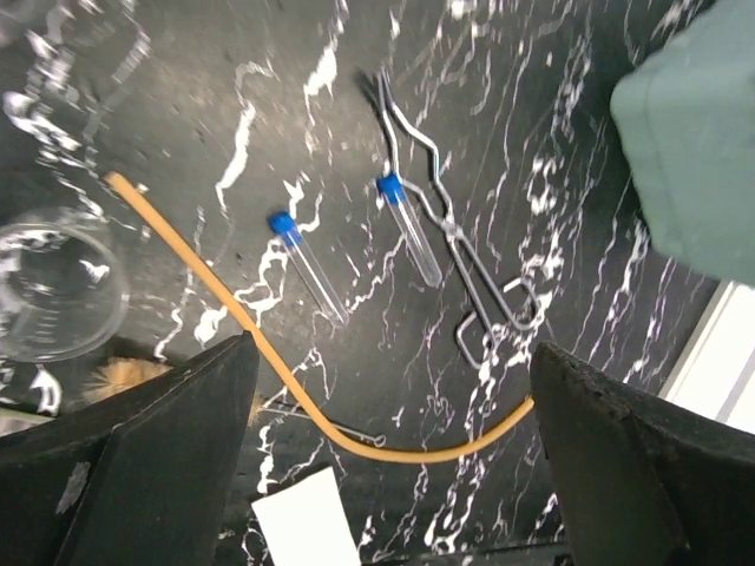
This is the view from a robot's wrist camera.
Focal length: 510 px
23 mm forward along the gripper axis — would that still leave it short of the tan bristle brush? yes
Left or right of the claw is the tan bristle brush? left
